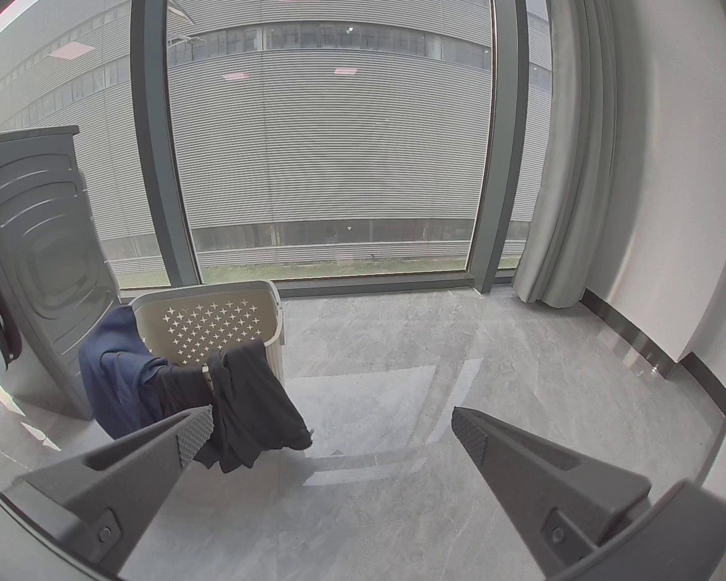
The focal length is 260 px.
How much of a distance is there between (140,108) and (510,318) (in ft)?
5.68

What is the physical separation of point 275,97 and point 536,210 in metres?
1.23

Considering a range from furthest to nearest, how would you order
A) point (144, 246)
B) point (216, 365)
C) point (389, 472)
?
point (144, 246) → point (389, 472) → point (216, 365)

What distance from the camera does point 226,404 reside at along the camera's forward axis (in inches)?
15.11

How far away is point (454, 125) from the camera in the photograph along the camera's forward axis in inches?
39.64

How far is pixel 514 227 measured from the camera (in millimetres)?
1274

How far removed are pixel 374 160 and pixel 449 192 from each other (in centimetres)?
39.9

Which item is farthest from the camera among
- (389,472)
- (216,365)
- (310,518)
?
(389,472)

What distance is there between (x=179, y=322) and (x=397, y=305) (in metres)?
0.88

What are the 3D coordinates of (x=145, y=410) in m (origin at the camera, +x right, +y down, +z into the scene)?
(-0.367, 0.215, 0.324)

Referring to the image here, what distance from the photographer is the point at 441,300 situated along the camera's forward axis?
1.23 metres

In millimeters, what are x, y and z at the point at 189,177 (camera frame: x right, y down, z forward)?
(-724, -483, 872)

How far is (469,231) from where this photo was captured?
1.30m

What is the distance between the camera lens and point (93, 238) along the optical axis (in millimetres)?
527

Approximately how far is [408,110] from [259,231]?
0.84m

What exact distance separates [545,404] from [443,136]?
3.639 ft

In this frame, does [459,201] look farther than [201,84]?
Yes

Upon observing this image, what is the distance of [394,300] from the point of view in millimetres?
1209

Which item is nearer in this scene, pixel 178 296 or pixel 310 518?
pixel 310 518

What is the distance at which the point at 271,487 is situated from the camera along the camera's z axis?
1.564ft

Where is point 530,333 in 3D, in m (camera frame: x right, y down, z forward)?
(0.731, 0.188, 1.030)

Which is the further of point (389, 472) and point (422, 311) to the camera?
point (422, 311)

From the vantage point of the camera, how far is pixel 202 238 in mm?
1020
